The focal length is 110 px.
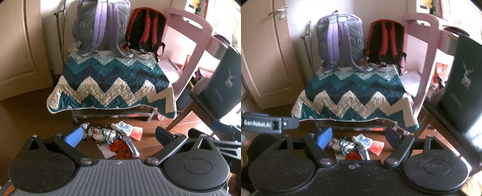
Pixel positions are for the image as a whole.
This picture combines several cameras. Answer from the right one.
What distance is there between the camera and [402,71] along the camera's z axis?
0.859 m

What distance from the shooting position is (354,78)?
0.703 meters

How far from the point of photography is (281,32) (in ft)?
2.167

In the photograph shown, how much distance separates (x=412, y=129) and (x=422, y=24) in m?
0.678

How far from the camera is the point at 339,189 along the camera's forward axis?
1.48 inches

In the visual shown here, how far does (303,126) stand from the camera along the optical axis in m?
0.936

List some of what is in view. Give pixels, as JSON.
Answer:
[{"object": "dark green paper bag", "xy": [465, 84]}]

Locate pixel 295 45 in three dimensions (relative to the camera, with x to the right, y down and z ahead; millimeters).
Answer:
(-617, -547, 842)

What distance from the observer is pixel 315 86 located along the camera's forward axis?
67.8cm

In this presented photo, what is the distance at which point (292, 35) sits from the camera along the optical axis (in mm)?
770

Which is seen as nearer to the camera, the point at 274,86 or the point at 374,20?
the point at 374,20

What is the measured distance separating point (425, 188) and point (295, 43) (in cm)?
118.4

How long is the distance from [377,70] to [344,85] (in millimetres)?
281

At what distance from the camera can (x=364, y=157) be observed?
0.649 metres

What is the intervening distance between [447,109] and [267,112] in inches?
68.43

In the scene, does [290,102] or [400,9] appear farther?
[290,102]

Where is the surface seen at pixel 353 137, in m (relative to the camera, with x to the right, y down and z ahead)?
(-0.048, 0.262, 0.804)

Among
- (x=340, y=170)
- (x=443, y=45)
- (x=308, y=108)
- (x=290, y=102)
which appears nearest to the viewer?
(x=340, y=170)
